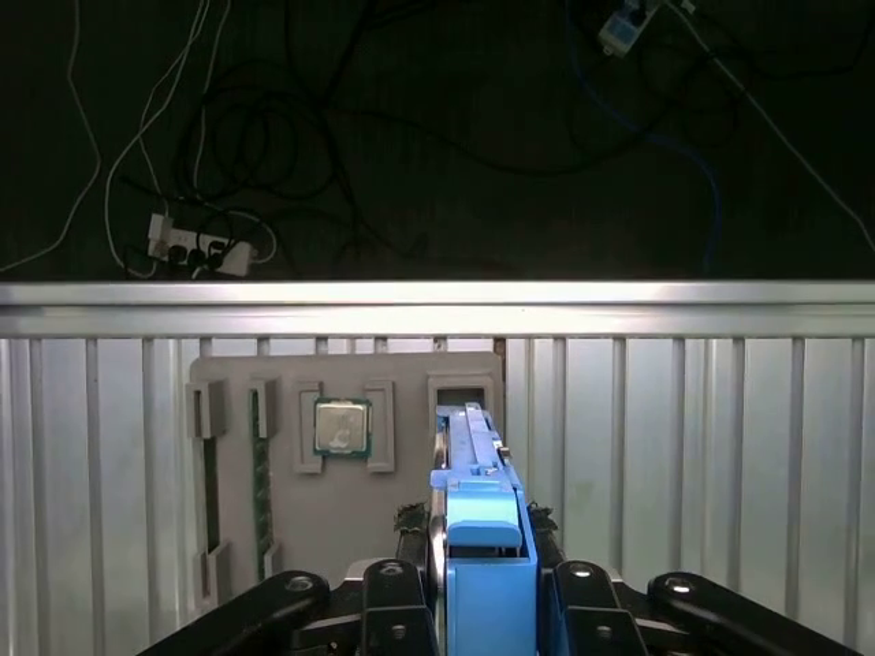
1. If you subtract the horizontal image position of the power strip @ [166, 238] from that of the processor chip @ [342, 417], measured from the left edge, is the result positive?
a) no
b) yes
b)
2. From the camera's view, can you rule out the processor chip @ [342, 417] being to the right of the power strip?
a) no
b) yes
a)
